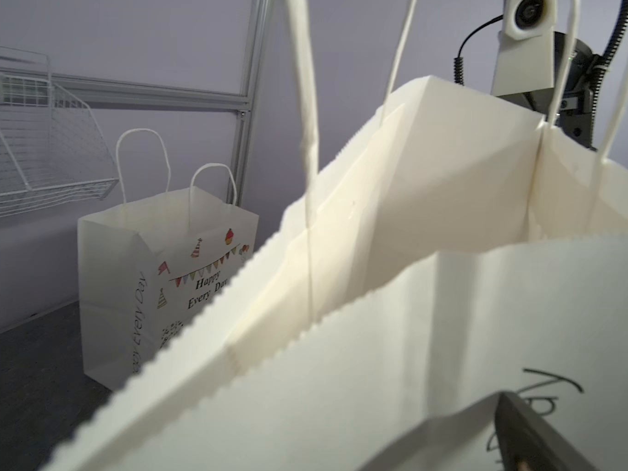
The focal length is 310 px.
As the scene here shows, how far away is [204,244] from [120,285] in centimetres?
11.8

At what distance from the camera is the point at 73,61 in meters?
0.546

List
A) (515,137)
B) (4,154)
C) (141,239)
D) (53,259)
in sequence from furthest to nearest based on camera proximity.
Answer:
1. (53,259)
2. (4,154)
3. (141,239)
4. (515,137)

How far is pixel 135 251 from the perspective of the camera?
1.488 ft

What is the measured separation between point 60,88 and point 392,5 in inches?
24.40

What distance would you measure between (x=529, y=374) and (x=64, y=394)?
65.7 centimetres

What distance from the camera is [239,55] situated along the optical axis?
0.812 m

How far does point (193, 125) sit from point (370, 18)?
18.54 inches

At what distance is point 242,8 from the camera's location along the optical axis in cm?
76.3

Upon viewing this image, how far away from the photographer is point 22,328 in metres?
0.613

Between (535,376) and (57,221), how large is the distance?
75.6 centimetres

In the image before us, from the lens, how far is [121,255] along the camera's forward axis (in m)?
0.464

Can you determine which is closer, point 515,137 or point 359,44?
point 515,137

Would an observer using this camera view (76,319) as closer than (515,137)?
No

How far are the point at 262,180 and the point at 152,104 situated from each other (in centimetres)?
33.4

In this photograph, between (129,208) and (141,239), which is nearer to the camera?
(141,239)

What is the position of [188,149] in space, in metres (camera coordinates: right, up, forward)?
(-0.293, 0.194, 0.797)

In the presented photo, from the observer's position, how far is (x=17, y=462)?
451 mm

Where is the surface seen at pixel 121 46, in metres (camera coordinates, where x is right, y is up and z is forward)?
(-0.328, 0.308, 0.592)

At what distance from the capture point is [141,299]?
0.463 metres

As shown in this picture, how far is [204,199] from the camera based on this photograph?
0.613 metres

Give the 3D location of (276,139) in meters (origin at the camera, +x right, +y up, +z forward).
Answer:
(-0.097, 0.247, 0.876)

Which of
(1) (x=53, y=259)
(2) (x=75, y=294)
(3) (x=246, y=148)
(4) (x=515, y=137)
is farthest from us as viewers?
(3) (x=246, y=148)
